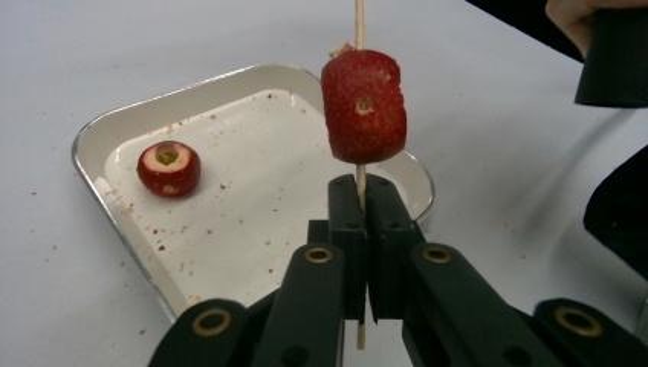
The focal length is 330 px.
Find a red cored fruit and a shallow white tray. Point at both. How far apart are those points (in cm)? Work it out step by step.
Red cored fruit: at (170, 161), depth ~ 16.9 cm
Shallow white tray: at (213, 240), depth ~ 15.9 cm
Gap in the image plane ~ 4.7 cm
Depth gap = 16.9 - 15.9 = 1.0 cm
Distance = sqrt(gap in the image plane**2 + depth gap**2) = sqrt(4.7**2 + 1.0**2) = 4.8 cm
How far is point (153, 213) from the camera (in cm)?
16.2
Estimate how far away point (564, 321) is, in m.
0.052
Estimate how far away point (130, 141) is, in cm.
18.8
